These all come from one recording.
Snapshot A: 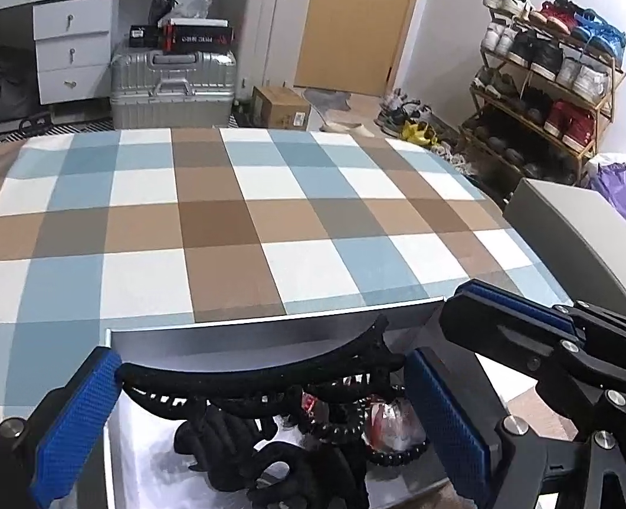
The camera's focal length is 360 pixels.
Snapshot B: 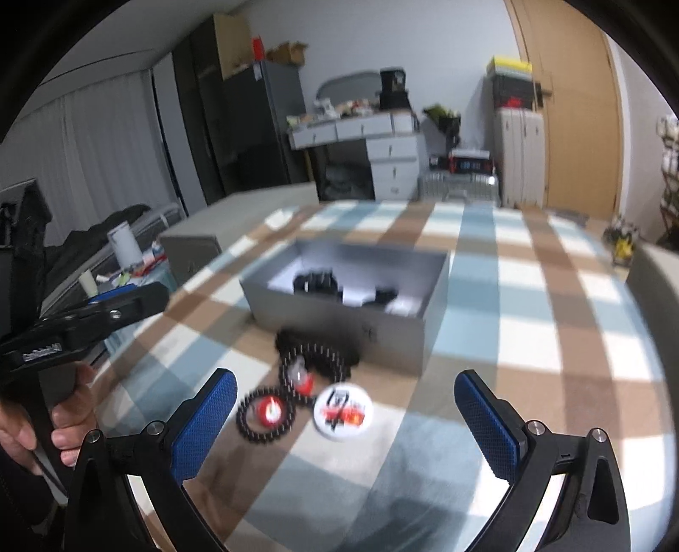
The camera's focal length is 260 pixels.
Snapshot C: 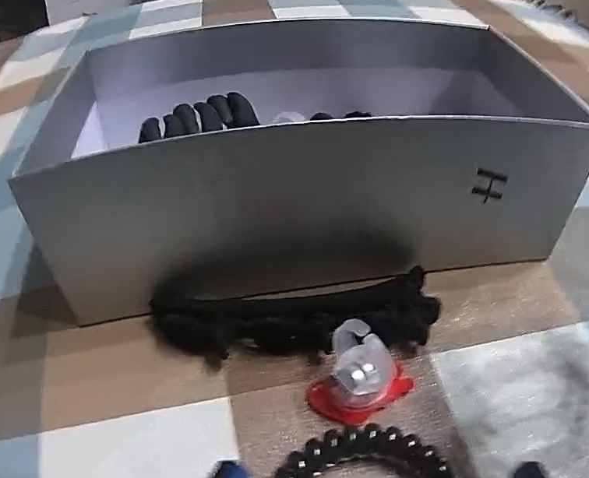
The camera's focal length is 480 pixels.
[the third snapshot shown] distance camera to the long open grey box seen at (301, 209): 139 mm
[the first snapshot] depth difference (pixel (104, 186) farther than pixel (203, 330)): 150 mm
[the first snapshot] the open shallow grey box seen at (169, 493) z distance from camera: 141 mm
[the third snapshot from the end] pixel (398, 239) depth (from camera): 349 mm
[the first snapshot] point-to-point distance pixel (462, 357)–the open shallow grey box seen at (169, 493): 170 mm
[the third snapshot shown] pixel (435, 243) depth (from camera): 157 mm
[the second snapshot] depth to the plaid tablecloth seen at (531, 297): 243 mm
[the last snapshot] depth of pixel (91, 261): 138 mm
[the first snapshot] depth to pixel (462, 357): 186 mm
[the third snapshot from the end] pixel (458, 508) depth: 167 mm
